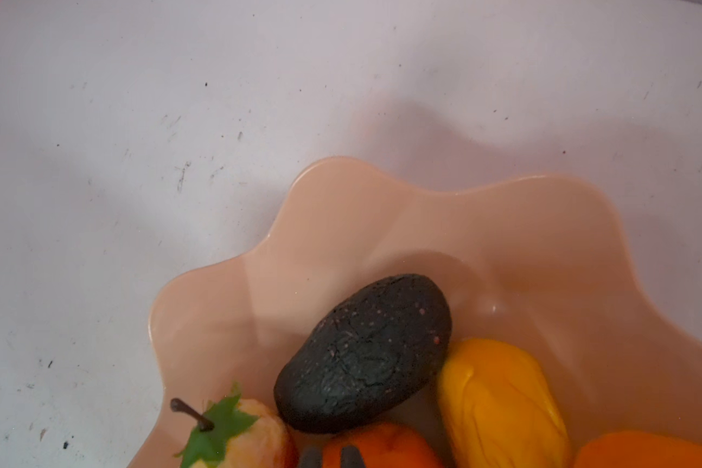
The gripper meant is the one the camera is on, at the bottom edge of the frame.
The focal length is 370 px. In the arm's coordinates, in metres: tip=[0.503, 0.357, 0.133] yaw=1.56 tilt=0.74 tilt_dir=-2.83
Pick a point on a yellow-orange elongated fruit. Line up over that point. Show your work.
Yellow-orange elongated fruit: at (504, 424)
Going straight down, the gripper lands at: (369, 418)
Error right in the image ≈ 0.053 m
Error up in the image ≈ 0.002 m
Image right, in the arm's axes = (cos(yaw), sin(yaw)) = (cos(1.56), sin(1.56)) = (0.011, 1.000)
Image up, in the arm's axes = (-sin(yaw), cos(yaw)) = (-1.000, 0.011)
Move = error right × image right + error up × image up = 0.053 × (0.011, 1.000) + 0.002 × (-1.000, 0.011) = (-0.001, 0.053) m
Goal = tip + move = (0.503, 0.357) + (-0.001, 0.053) = (0.502, 0.410) m
Length of the move = √((-0.001)² + 0.053²) = 0.053 m
Lined up before the move (within 0.02 m)? 0.053 ≥ 0.02, so no
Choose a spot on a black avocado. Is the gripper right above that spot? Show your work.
Black avocado: at (373, 351)
Going straight down, the gripper lands at: (369, 418)
Error right in the image ≈ 0.004 m
Error up in the image ≈ 0.027 m
Image right, in the arm's axes = (cos(yaw), sin(yaw)) = (cos(1.56), sin(1.56)) = (0.011, 1.000)
Image up, in the arm's axes = (-sin(yaw), cos(yaw)) = (-1.000, 0.011)
Move = error right × image right + error up × image up = 0.004 × (0.011, 1.000) + 0.027 × (-1.000, 0.011) = (-0.027, 0.004) m
Goal = tip + move = (0.503, 0.357) + (-0.027, 0.004) = (0.476, 0.361) m
Length of the move = √((-0.027)² + 0.004²) = 0.027 m
Lined up (within 0.02 m)? 0.027 ≥ 0.02, so no
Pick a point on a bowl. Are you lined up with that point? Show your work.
Bowl: at (518, 245)
Going straight down, the gripper lands at: (369, 418)
Error right in the image ≈ 0.066 m
Error up in the image ≈ 0.067 m
Image right, in the arm's axes = (cos(yaw), sin(yaw)) = (cos(1.56), sin(1.56)) = (0.011, 1.000)
Image up, in the arm's axes = (-sin(yaw), cos(yaw)) = (-1.000, 0.011)
Move = error right × image right + error up × image up = 0.066 × (0.011, 1.000) + 0.067 × (-1.000, 0.011) = (-0.066, 0.067) m
Goal = tip + move = (0.503, 0.357) + (-0.066, 0.067) = (0.437, 0.424) m
Length of the move = √((-0.066)² + 0.067²) = 0.094 m
Lined up (within 0.02 m)? 0.094 ≥ 0.02, so no
